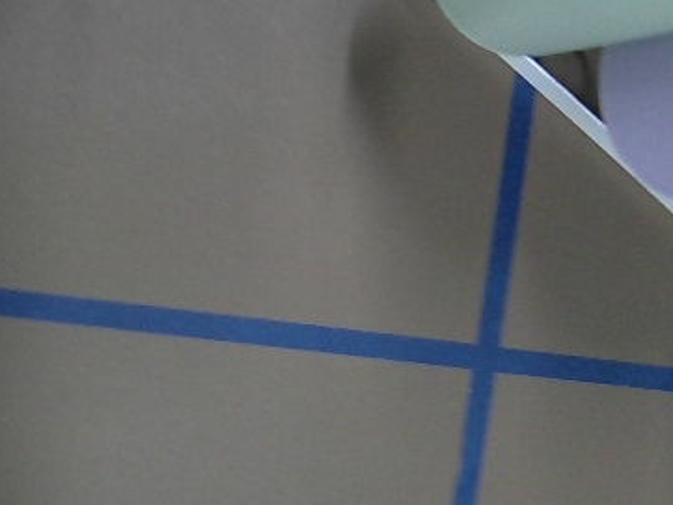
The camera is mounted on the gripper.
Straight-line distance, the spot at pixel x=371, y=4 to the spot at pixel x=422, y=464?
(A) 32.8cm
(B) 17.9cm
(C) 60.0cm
(B) 17.9cm
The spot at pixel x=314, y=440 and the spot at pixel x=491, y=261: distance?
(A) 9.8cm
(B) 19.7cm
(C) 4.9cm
(A) 9.8cm
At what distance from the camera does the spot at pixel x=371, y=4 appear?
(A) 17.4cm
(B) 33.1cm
(B) 33.1cm
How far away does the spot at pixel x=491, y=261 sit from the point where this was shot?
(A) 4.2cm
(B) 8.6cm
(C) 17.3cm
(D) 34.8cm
(D) 34.8cm
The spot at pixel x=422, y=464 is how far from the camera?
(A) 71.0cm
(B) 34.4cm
(B) 34.4cm
